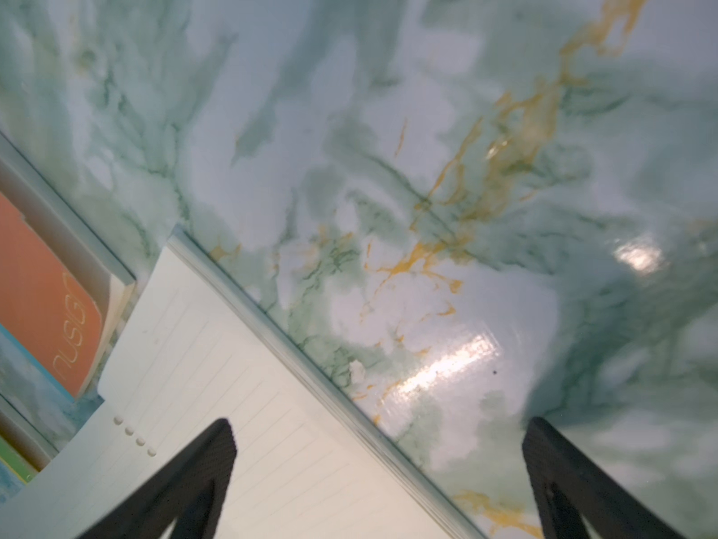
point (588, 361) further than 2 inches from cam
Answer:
Yes.
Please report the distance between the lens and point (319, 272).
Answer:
4.2 inches.
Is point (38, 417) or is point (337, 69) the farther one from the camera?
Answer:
Point (38, 417).
